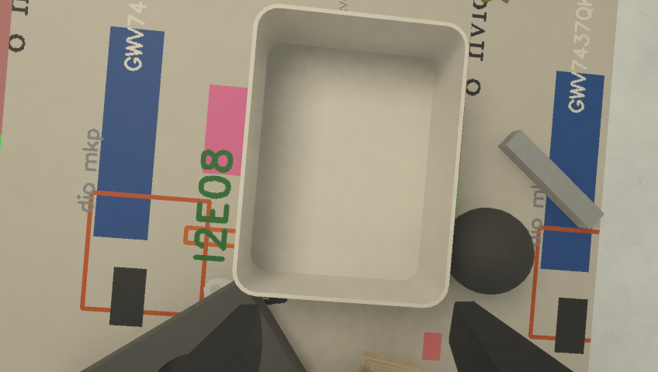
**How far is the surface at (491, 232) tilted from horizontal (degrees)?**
36

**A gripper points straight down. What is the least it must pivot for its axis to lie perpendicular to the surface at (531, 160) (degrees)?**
0

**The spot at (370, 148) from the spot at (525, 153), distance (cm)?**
7.7

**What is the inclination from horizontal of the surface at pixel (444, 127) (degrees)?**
90

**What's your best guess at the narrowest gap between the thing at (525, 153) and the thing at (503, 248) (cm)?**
2.8

